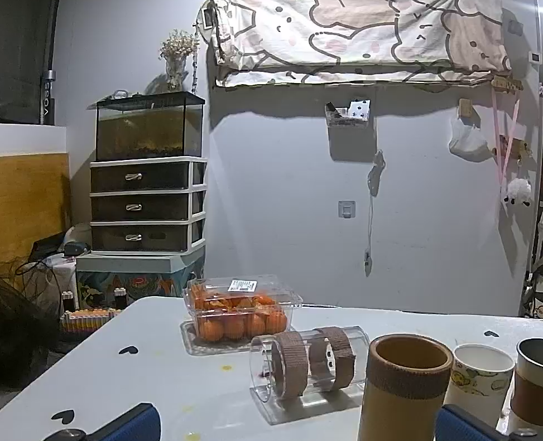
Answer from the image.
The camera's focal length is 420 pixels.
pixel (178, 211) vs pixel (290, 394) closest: Pixel (290, 394).
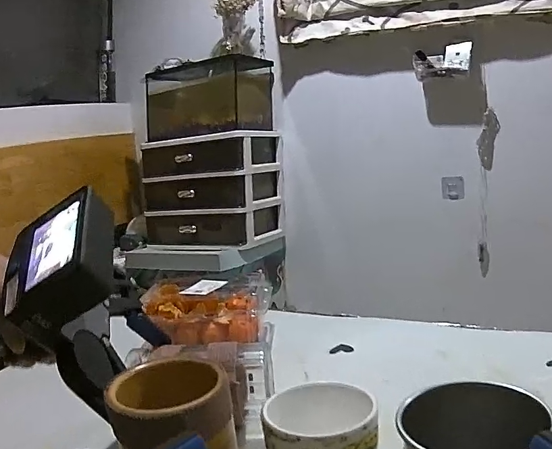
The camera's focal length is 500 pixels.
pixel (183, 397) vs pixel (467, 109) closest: Pixel (183, 397).
